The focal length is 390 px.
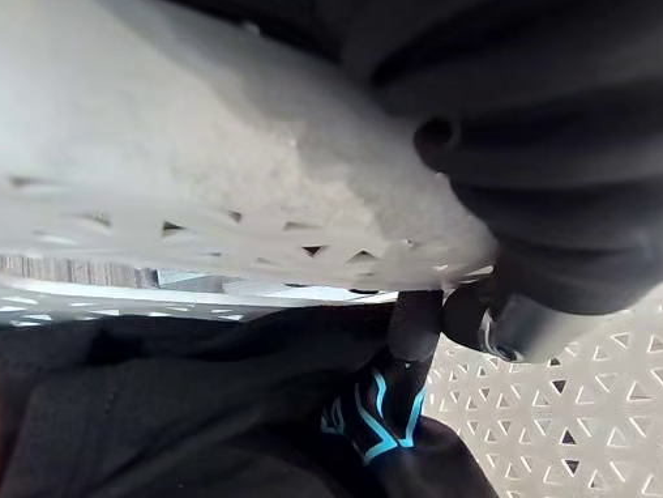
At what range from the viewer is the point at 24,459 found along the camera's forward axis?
9.4 centimetres

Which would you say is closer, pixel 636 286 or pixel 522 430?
pixel 636 286

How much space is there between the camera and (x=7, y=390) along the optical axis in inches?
4.16

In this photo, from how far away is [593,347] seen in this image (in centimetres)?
13.0

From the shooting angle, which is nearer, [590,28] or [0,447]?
[590,28]

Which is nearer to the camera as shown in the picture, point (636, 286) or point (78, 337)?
point (636, 286)

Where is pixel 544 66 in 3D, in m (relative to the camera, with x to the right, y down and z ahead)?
(0.023, -0.020, 0.042)

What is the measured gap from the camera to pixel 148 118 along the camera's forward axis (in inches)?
2.08

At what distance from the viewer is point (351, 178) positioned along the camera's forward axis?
0.061 metres

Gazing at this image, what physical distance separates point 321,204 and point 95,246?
0.038m

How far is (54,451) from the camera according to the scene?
3.68 inches

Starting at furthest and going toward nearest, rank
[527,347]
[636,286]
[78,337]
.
[78,337]
[527,347]
[636,286]

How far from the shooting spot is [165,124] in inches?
2.10

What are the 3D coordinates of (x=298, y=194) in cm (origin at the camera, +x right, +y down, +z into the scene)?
(-0.5, -0.8, 6.1)

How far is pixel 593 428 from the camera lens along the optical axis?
127mm

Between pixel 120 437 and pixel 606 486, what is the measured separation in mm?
151

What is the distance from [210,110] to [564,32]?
1.62 inches

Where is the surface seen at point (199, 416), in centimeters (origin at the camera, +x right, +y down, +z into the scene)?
(-3.3, 4.3, 10.2)

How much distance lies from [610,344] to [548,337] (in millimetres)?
71

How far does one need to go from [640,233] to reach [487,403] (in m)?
0.143

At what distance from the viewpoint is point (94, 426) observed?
0.096 metres

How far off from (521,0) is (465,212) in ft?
0.115

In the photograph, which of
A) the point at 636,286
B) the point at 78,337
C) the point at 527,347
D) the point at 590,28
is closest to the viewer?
the point at 590,28
